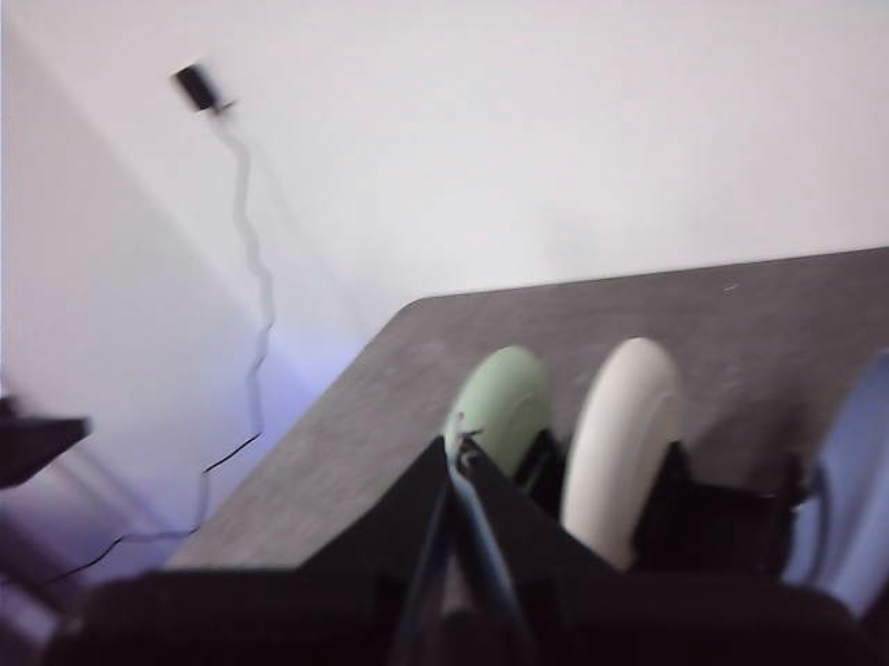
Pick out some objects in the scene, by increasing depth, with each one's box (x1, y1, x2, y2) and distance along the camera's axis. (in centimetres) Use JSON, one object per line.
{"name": "white plate", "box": [561, 339, 681, 569], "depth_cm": 43.6}
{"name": "blue plate", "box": [782, 350, 889, 616], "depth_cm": 44.1}
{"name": "green plate", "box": [443, 345, 550, 477], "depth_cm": 54.5}
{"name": "black power adapter", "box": [174, 64, 226, 114], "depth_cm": 118.0}

